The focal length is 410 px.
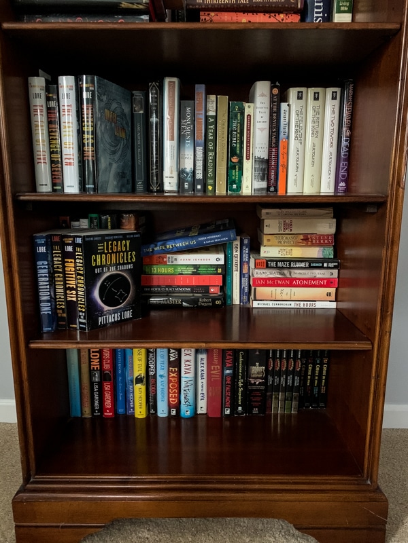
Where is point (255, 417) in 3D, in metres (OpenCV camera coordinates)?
(0.16, 0.46, 1.30)

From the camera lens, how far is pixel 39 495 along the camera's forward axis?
3.27ft

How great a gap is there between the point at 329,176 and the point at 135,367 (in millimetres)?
782

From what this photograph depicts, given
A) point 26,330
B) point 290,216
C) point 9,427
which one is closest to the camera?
point 26,330

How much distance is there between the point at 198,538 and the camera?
105cm

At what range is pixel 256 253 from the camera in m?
1.25

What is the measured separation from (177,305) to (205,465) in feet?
1.42

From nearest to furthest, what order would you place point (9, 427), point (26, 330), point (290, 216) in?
point (26, 330)
point (290, 216)
point (9, 427)

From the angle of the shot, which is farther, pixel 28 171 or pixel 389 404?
pixel 389 404

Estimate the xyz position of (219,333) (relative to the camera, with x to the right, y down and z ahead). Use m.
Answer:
(0.04, 0.15, 1.02)

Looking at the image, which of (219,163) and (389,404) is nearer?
(219,163)

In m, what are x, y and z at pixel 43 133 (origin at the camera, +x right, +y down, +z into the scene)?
(-0.38, -0.33, 0.98)

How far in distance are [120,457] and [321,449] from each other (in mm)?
547

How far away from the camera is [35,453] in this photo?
104cm

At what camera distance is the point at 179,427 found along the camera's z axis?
4.09 ft

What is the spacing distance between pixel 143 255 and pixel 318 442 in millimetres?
724

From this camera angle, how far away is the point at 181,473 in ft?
3.43

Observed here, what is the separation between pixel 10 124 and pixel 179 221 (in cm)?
56

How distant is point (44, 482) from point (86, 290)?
0.48 metres

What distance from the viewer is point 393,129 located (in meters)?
0.87

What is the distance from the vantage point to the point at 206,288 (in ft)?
3.94

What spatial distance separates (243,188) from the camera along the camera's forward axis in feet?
3.60

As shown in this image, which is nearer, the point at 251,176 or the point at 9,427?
the point at 251,176
